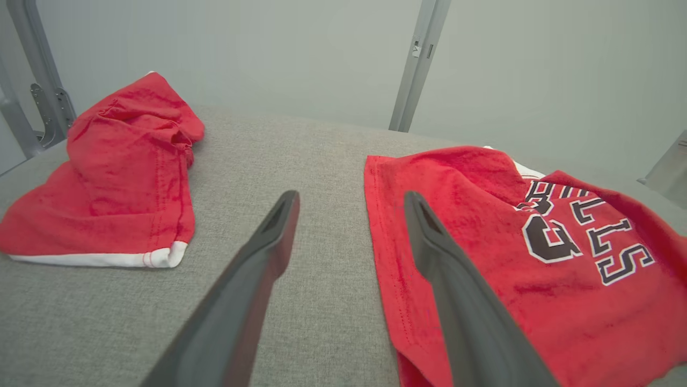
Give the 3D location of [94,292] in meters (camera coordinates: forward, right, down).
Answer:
(0.173, -0.173, 0.075)

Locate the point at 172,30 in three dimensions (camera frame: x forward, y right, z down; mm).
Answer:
(658, -443, -401)

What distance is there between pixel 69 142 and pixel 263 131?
21.4cm

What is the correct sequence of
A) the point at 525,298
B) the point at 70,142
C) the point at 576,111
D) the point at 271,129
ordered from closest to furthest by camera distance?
the point at 525,298 < the point at 70,142 < the point at 271,129 < the point at 576,111

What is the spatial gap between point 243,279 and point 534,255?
0.254m

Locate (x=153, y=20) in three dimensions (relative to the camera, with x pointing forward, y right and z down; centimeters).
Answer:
(64.3, -48.6, -42.1)

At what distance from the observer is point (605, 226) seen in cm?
26.1

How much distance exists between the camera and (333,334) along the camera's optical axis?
0.180 meters

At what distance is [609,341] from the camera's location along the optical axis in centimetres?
19.2

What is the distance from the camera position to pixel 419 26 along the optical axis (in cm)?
66.9

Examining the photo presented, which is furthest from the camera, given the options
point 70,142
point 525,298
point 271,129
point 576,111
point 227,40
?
point 576,111

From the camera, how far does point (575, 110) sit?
0.797 m

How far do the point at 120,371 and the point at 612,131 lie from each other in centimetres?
127.9

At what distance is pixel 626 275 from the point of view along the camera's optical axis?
0.775ft

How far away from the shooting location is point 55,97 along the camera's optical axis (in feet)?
2.351

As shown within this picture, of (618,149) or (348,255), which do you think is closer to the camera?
(348,255)

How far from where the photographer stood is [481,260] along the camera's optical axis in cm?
22.6

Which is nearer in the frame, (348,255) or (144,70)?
(348,255)

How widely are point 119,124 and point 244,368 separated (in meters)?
0.283

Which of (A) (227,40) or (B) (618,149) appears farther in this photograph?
(B) (618,149)

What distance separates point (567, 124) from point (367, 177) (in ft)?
2.895

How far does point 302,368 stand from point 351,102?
71.2cm

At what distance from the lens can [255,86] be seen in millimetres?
743
